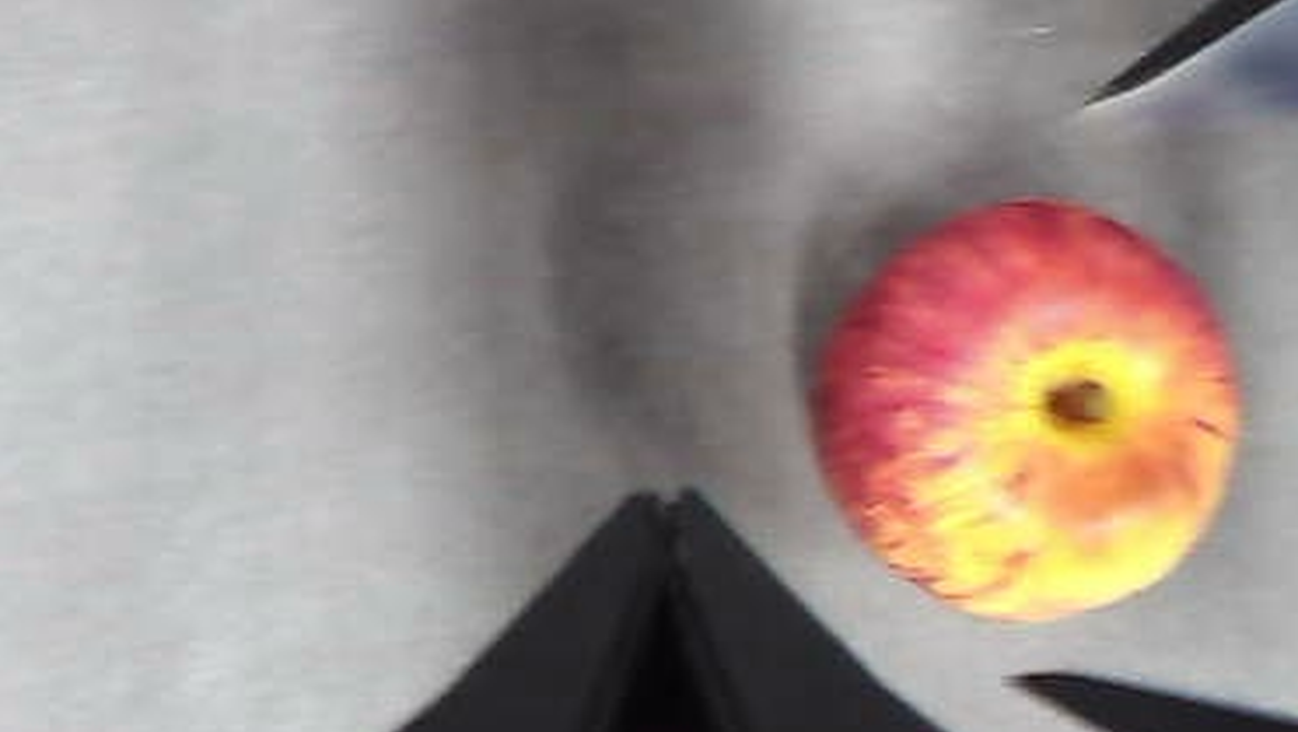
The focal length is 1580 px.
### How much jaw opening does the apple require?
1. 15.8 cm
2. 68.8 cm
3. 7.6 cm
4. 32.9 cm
3

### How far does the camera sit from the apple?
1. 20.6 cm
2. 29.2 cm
2

